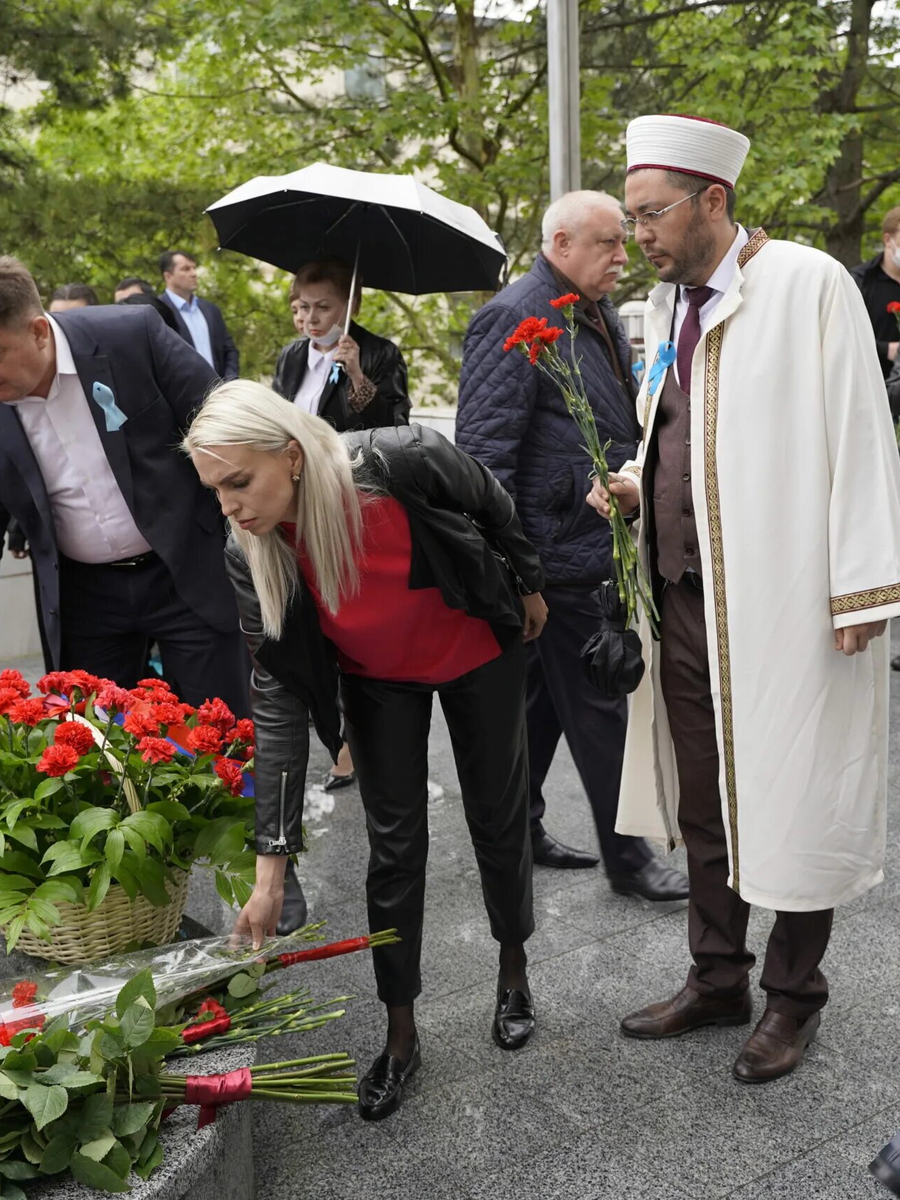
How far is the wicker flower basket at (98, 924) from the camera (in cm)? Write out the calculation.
Opposite edges: (18, 941), (184, 905)
Physical size ≈ 36.6 cm
Apparent size = √((184 − 18)² + (941 − 905)²) = 170 px
Focal length ≈ 1510 px
Depth = focal length × physical size / apparent size = 1510 × 36.6 / 170 = 325.1 cm
